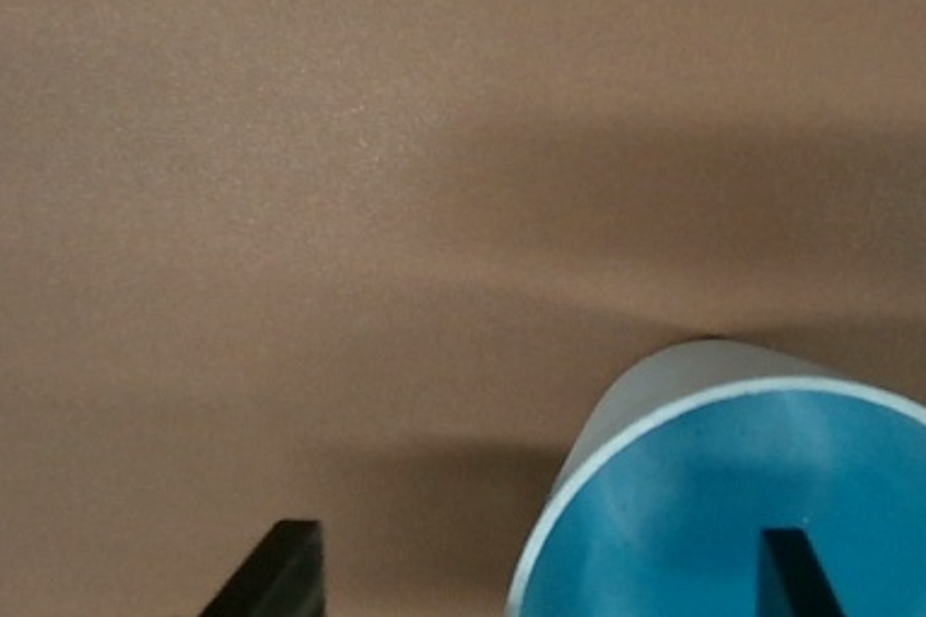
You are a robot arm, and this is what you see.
For pointing straight at the blue cup at 722,439, is the needed shift up or down in the camera frame?
Answer: The answer is up.
Let me know the depth of the blue cup at 722,439.
Answer: That's 8.1 inches.
Please report the left/right offset of the blue cup at 722,439 from the gripper.
Answer: 1.5 inches to the right or so.
